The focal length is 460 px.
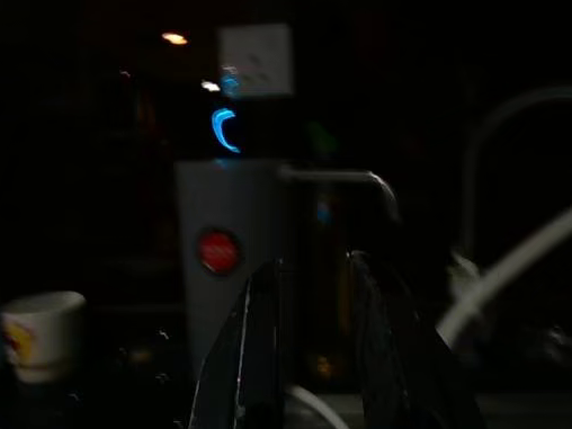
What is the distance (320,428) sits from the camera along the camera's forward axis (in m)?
0.457

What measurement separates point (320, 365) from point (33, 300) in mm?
349

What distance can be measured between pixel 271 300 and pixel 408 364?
1.03 inches

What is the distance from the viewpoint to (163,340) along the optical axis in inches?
23.64

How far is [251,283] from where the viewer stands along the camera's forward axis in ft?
0.304

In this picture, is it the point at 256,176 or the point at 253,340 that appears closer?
the point at 253,340

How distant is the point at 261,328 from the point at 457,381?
0.032m

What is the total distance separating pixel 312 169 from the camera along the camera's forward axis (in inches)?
18.30

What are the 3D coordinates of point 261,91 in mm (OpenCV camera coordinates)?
(-32, -160, 584)

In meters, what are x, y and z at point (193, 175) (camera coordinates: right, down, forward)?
(-0.094, -0.041, 0.455)

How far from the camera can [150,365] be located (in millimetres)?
551

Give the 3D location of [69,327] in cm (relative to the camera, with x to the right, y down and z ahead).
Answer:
(-24.6, 12.7, 51.6)

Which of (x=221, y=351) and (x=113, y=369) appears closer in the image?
(x=221, y=351)

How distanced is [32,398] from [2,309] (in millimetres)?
108

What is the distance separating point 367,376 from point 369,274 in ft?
0.066

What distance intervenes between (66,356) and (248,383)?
526 millimetres

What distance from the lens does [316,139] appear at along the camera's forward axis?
1.890ft

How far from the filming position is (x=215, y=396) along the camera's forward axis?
0.226ft

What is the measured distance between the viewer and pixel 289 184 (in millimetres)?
464

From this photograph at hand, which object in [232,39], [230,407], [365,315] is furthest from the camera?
[232,39]

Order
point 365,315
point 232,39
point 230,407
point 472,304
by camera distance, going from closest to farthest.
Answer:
point 230,407, point 365,315, point 472,304, point 232,39

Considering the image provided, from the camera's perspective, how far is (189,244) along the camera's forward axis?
47.3 cm

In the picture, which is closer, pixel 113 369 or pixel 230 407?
pixel 230 407
